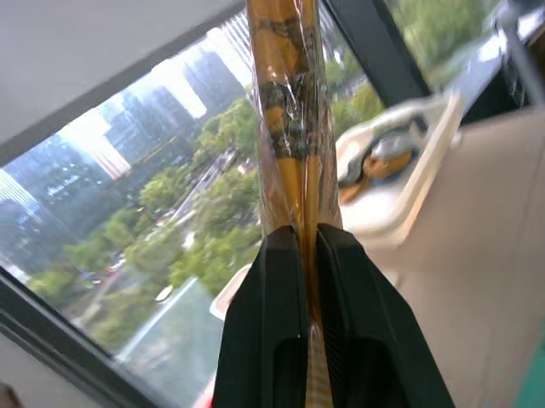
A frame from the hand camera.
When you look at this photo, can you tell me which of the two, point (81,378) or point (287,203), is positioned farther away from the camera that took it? I think point (81,378).
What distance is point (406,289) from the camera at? Maybe 12.4 inches.
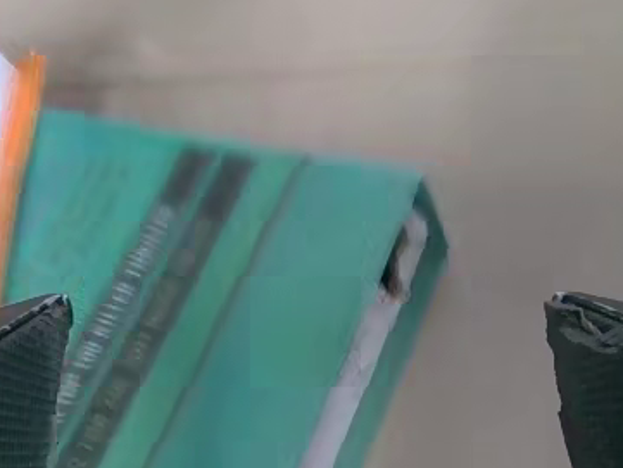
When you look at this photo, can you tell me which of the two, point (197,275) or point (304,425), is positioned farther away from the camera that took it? I think point (197,275).
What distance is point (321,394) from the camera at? Maybe 5.3 inches.
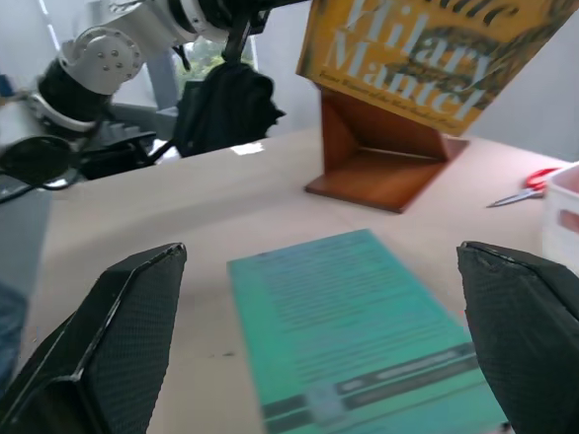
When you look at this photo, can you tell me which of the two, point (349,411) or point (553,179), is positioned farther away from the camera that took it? I think point (553,179).
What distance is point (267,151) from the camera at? Maybe 31.3 inches.
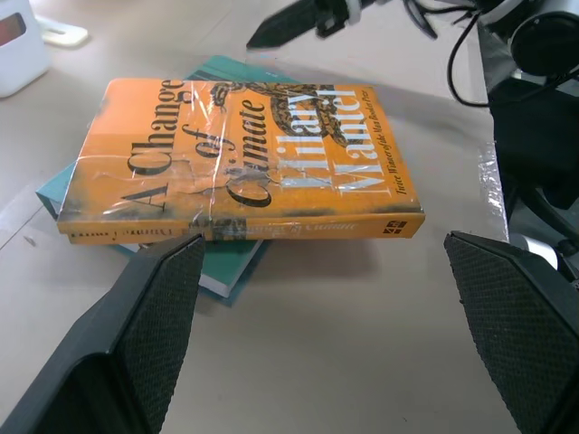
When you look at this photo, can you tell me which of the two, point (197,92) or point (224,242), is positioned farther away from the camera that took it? I think point (197,92).
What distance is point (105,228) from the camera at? Maybe 8.0 inches.
